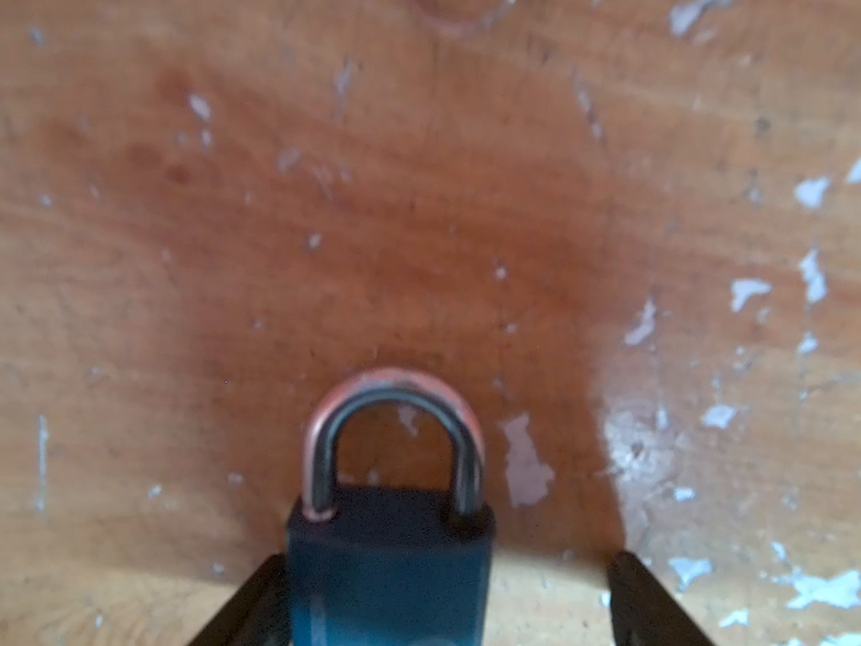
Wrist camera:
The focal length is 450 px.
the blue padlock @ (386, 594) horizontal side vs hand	left
